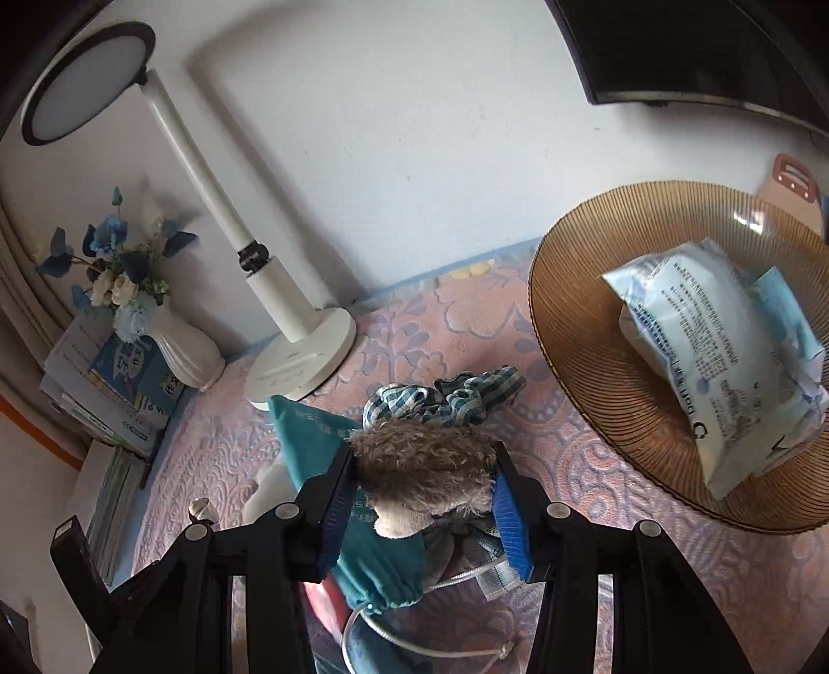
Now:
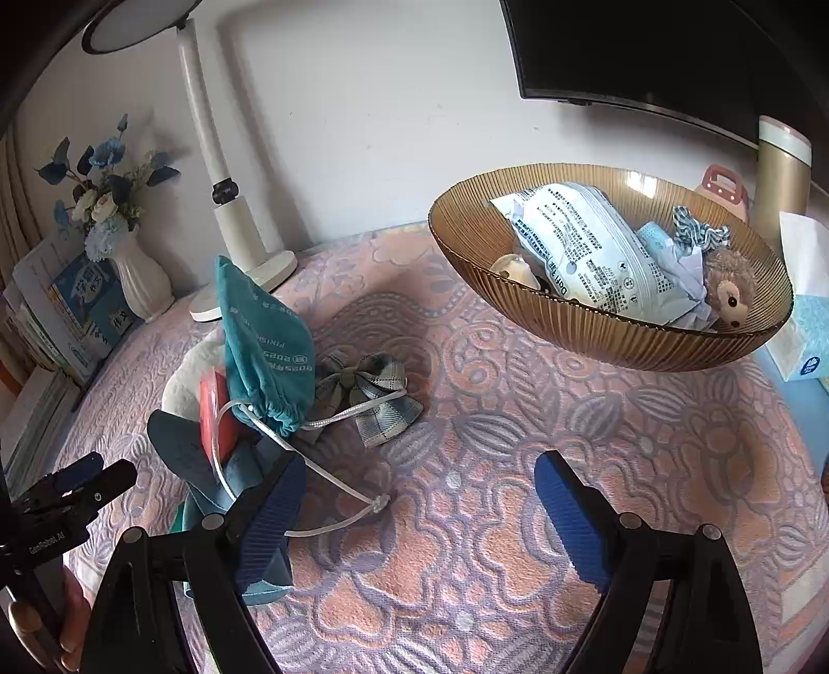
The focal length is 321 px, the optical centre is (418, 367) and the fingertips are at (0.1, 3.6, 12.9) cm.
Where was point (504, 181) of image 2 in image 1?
[592, 219]
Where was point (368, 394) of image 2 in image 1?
[485, 547]
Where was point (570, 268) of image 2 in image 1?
[701, 386]
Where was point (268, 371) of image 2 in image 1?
[383, 572]
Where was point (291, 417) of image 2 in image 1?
[412, 600]
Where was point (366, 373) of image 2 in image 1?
[480, 522]
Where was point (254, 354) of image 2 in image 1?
[361, 559]
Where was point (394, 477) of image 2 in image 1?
[517, 624]
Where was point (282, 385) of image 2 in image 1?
[396, 565]
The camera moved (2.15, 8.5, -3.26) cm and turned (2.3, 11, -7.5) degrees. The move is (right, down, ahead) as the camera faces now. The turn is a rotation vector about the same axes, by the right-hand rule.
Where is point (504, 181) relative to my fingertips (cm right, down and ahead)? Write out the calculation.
Same point in image 1: (592, 219)
Lens distortion: too large to triangulate
Estimated depth ≈ 25.2 cm
Right of the camera ≈ 8.0 cm
Down from the camera ≈ -17.2 cm
Offset = (right, down, depth) − fingertips = (8.0, -17.2, 25.2) − (0.1, 3.6, 12.9) = (7.9, -20.8, 12.3) cm
Would the fingertips close on that exact spot? no
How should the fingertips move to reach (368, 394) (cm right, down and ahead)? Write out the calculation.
Same point in image 1: (485, 547)
Lens distortion: too large to triangulate
Estimated depth ≈ 17.4 cm
Right of the camera = (x − centre x) × depth ÷ focal length = (368 − 418) × 17.4 ÷ 321 = -2.7 cm
Down from the camera = (y − centre y) × depth ÷ focal length = (394 − 367) × 17.4 ÷ 321 = 1.5 cm
Offset = (right, down, depth) − fingertips = (-2.7, 1.5, 17.4) − (0.1, 3.6, 12.9) = (-2.8, -2.1, 4.5) cm
Would the fingertips close on that exact spot? no
